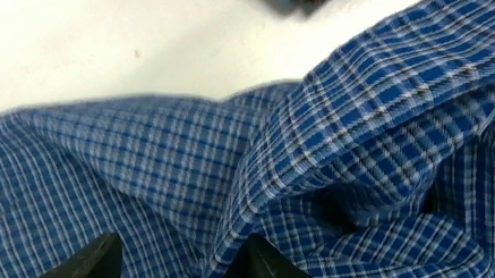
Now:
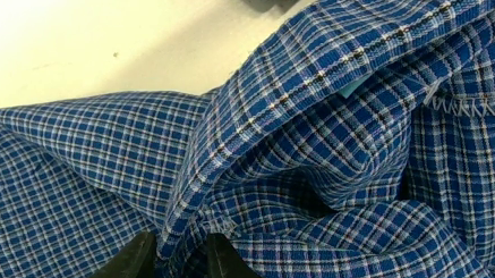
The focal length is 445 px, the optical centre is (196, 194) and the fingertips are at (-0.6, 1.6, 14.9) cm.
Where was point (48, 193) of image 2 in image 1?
[69, 194]
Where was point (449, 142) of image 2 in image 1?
[479, 167]
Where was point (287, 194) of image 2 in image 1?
[309, 207]
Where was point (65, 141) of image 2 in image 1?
[90, 145]
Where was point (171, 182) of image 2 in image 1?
[197, 189]
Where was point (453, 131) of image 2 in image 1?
[485, 157]
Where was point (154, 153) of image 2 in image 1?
[179, 161]
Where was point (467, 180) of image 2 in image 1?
[493, 205]
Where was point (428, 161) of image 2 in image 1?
[456, 183]
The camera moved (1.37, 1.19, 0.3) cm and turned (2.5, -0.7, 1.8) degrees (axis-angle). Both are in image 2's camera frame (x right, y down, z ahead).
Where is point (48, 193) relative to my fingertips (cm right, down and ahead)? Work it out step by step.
In image 1: (69, 194)
Lens distortion: small
Corrected for the turn = (69, 194) rotated by (-2.5, 0.7, -1.8) degrees = (75, 217)
Disparity in x = 75 - 48 = 27 px
Pixels from centre = 75 - 196 = -121 px
Depth = (focal length * move right - pixels from centre * move ahead) / disparity = (445 * 1.37 - (-121) * 0.3) / 27 = (609.65 - (-36.3)) / 27 = 645.95 / 27 = 23.9 cm
Right of the camera = (x - centre x) * depth / focal length = (48 - 196) * 23.9 / 445 = -7.9 cm
Down from the camera = (y - centre y) * depth / focal length = (193 - 194) * 23.9 / 445 = -0.1 cm
From the fingertips = (right, down, depth) - fingertips = (-7.9, -0.1, 23.9) - (-0.6, 1.6, 14.9) = (-7.3, -1.7, 9.0) cm
Between the fingers? no
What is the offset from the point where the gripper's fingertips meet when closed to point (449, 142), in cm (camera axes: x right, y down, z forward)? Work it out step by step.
In image 1: (479, 167)
Lens distortion: small
Corrected for the turn = (479, 167) rotated by (-2.5, 0.7, -1.8) degrees = (485, 177)
Disparity in x = 485 - 449 = 36 px
Pixels from centre = 485 - 196 = 289 px
Depth = (focal length * move right - pixels from centre * move ahead) / disparity = (445 * 1.37 - 289 * 0.3) / 36 = (609.65 - 86.7) / 36 = 522.95 / 36 = 14.5 cm
Right of the camera = (x - centre x) * depth / focal length = (449 - 196) * 14.5 / 445 = 8.2 cm
Down from the camera = (y - centre y) * depth / focal length = (142 - 194) * 14.5 / 445 = -1.7 cm
From the fingertips = (right, down, depth) - fingertips = (8.2, -1.7, 14.5) - (-0.6, 1.6, 14.9) = (8.8, -3.3, -0.4) cm
Between the fingers? no
